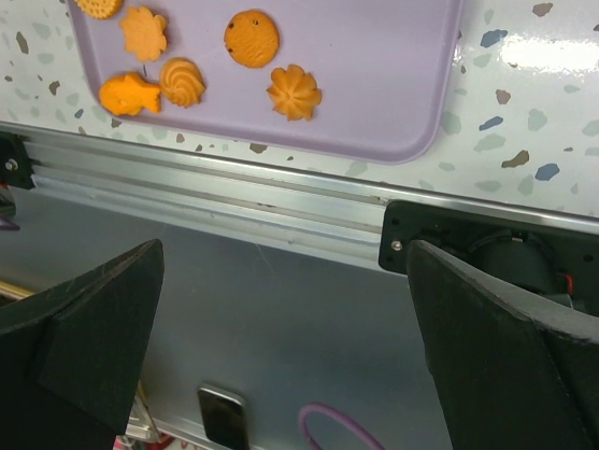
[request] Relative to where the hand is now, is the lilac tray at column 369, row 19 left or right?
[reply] Right.
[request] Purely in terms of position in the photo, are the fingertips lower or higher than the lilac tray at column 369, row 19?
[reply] Lower.
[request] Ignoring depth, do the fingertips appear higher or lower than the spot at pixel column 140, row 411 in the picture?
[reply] Higher.
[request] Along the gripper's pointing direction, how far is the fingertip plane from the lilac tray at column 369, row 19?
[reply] Approx. 19.1 centimeters.
